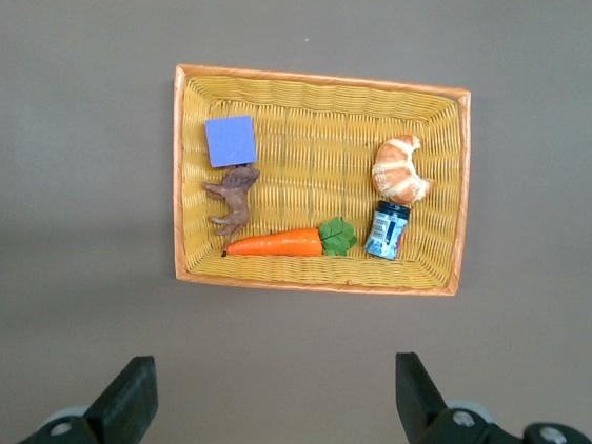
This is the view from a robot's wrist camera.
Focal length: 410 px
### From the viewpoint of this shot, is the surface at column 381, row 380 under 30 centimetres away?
No.

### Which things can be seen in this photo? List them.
basket, blue block, brown animal figure, carrot, croissant, small jar, gripper fingers, grey surface

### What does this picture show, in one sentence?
It shows a top-down view of a yellow woven basket holding a handful of small objects, with a gripper's dark fingers at the bottom edge.

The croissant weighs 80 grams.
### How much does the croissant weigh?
80 grams

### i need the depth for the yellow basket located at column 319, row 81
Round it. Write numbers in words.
Fifty-two centimetres.

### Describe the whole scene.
A yellow woven basket with an orange-brown rim sits on a plain grey surface, seen from above. Inside are a blue block, a brown animal figure, a carrot with a green top, a croissant and a small blue-labelled jar with a dark lid. Two dark gripper fingers reach in from the bottom corners.

